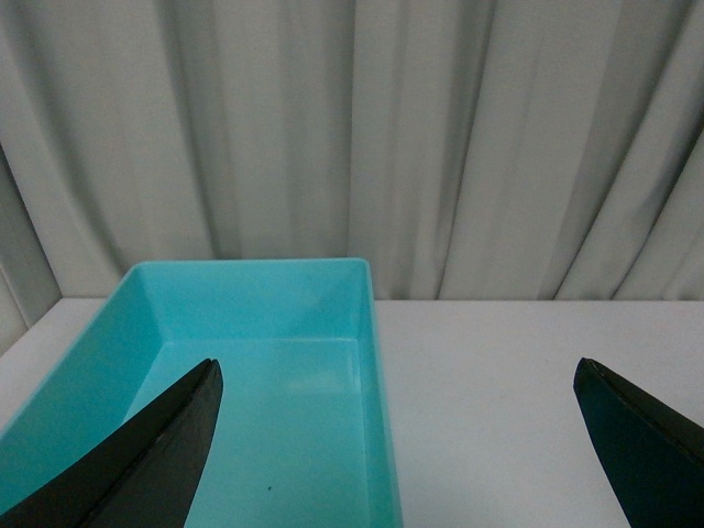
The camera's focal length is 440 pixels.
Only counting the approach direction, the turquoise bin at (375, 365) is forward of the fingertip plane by 6.5 in.
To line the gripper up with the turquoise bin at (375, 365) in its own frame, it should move 0.3 in right and 5.9 in down.
